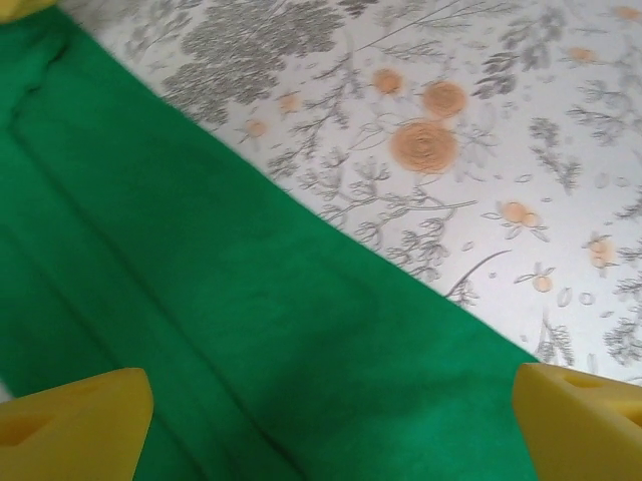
With respect to the gripper tips, the lateral displacement of the green cloth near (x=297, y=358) is 15 mm to the left.
The gripper's remaining advance to be level with the green cloth is 73 mm.
